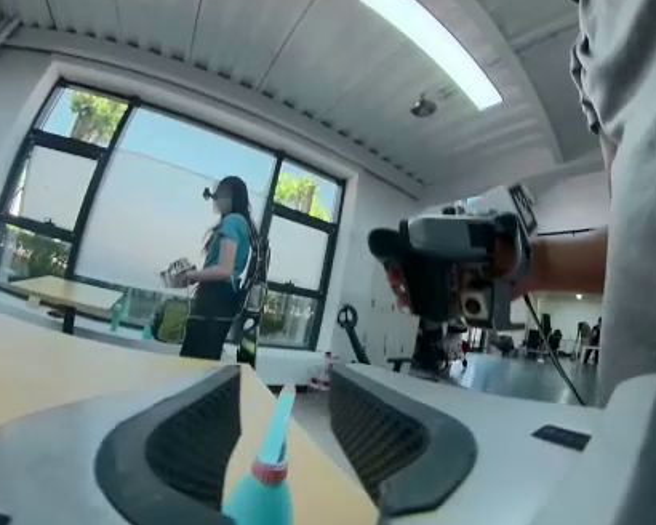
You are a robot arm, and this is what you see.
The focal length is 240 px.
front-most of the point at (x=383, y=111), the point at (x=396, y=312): point at (x=383, y=111)
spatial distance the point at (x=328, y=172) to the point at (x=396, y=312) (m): 1.87
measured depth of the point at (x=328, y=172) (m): 2.97
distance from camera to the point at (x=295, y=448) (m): 0.40
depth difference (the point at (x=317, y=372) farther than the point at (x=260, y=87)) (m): 0.54
